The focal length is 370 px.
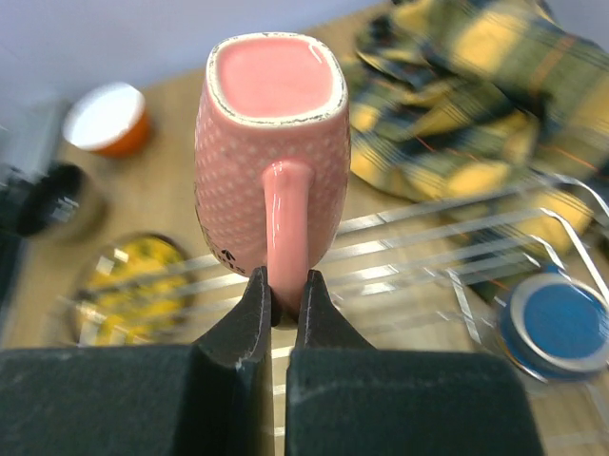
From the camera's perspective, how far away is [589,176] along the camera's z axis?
0.293 metres

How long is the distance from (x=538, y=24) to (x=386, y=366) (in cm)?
35.7

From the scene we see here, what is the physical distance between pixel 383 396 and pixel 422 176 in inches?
12.99

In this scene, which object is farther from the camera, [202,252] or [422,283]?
[202,252]

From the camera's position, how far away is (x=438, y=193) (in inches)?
12.77

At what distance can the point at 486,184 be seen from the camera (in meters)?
0.309

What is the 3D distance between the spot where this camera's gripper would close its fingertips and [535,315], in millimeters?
152

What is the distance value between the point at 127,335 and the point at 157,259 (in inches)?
3.51

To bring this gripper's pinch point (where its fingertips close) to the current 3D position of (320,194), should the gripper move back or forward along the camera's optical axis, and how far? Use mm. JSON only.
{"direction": "back", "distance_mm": 23}

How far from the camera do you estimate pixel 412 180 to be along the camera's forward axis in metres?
0.349

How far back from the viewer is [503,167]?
0.308 meters

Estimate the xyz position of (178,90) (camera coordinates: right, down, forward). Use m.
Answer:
(-0.207, -0.225, 0.599)

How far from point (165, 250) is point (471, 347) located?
335 mm

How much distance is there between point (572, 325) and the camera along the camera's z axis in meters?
0.203

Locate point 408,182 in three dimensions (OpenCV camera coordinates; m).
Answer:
(0.097, -0.045, 0.358)

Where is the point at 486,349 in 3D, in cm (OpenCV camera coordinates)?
(14.6, 9.7, 30.1)

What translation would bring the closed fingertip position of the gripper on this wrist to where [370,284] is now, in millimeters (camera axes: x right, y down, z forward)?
(66, 32, 206)

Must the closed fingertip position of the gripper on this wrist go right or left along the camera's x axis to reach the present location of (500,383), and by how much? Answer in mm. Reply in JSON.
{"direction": "right", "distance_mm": 23}

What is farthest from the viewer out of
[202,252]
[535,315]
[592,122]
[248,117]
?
[202,252]

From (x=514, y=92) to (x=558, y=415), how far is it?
0.835 feet

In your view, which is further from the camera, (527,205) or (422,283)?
(422,283)

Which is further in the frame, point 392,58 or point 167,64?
point 167,64

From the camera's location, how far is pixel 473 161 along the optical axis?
1.069 feet

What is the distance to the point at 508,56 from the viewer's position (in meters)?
0.305

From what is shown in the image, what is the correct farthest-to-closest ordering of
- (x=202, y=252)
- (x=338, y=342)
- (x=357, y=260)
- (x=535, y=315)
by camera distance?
(x=202, y=252) → (x=357, y=260) → (x=535, y=315) → (x=338, y=342)

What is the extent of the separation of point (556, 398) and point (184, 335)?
0.330 metres

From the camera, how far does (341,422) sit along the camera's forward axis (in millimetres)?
30
